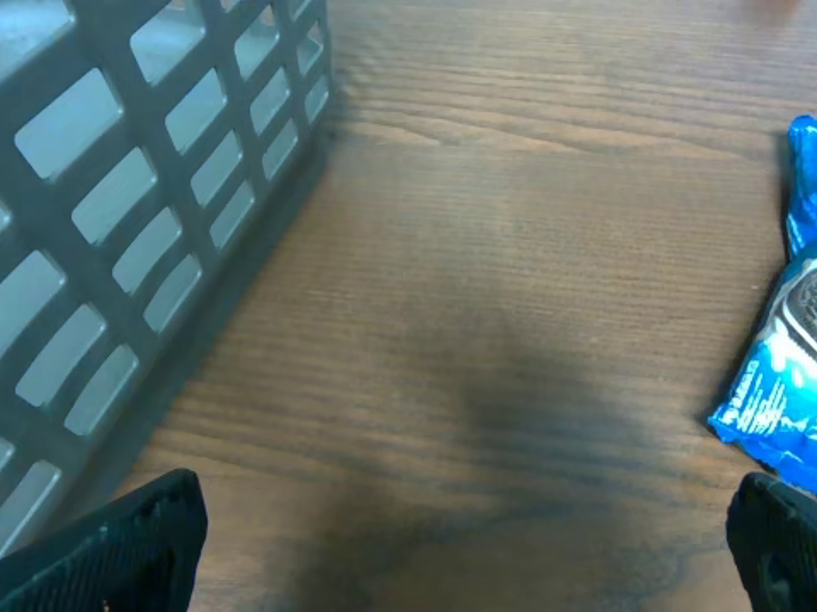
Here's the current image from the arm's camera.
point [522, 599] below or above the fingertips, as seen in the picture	below
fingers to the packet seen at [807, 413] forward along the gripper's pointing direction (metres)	0.08
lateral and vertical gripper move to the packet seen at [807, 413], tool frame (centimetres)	12 right / 4 down
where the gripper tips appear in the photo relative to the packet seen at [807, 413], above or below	below
